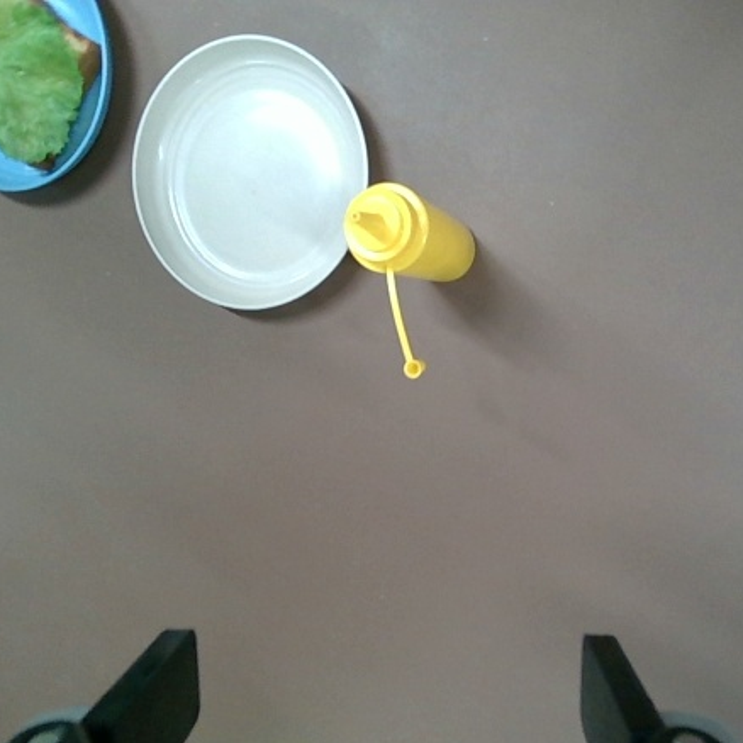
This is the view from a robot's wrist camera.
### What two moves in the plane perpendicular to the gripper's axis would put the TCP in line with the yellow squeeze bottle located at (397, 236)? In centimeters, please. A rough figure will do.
1 cm to the left; 13 cm up

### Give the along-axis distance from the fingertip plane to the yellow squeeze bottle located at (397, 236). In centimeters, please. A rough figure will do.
around 20 cm

